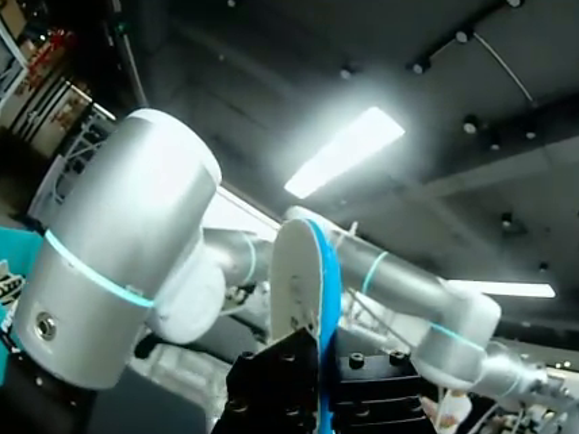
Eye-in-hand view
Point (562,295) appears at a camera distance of 2.54 meters.
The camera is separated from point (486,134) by 1.76 meters.
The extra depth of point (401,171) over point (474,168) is 0.77 meters.
